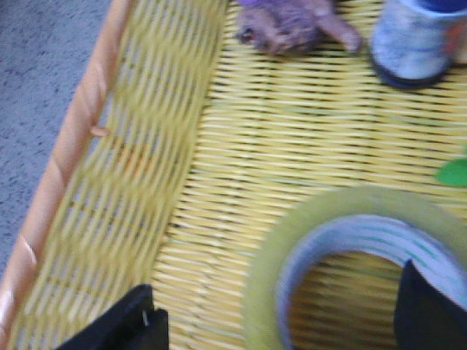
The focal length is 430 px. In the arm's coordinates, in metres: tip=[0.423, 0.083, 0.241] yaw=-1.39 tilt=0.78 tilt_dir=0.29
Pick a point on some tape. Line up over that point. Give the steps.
Tape: at (392, 224)
Spot straight below the gripper: (303, 346)
Offset right in the picture: about 0.045 m
Offset up in the picture: about 0.049 m
Picture right, in the arm's axes = (cos(yaw), sin(yaw)) = (cos(-1.39), sin(-1.39)) = (0.180, -0.984)
Picture up, in the arm's axes = (-sin(yaw), cos(yaw)) = (0.984, 0.180)
Move = offset right * picture right + offset up * picture up = 0.045 * (0.180, -0.984) + 0.049 * (0.984, 0.180) = (0.056, -0.035) m
Target = tip + move = (0.423, 0.083) + (0.056, -0.035) = (0.479, 0.048) m
Distance to move = sqrt(0.056^2 + (-0.035)^2) = 0.066 m
Lined up to begin with (within 0.02 m)? 0.066 >= 0.02, so no
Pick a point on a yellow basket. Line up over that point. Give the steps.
Yellow basket: at (196, 136)
Spot straight below the gripper: (303, 346)
Offset right in the picture: about -0.063 m
Offset up in the picture: about 0.129 m
Picture right, in the arm's axes = (cos(yaw), sin(yaw)) = (cos(-1.39), sin(-1.39)) = (0.180, -0.984)
Picture up, in the arm's axes = (-sin(yaw), cos(yaw)) = (0.984, 0.180)
Move = offset right * picture right + offset up * picture up = -0.063 * (0.180, -0.984) + 0.129 * (0.984, 0.180) = (0.116, 0.085) m
Target = tip + move = (0.423, 0.083) + (0.116, 0.085) = (0.539, 0.168) m
Distance to move = sqrt(0.116^2 + 0.085^2) = 0.144 m
Lined up to begin with (within 0.02 m)? 0.144 >= 0.02, so no
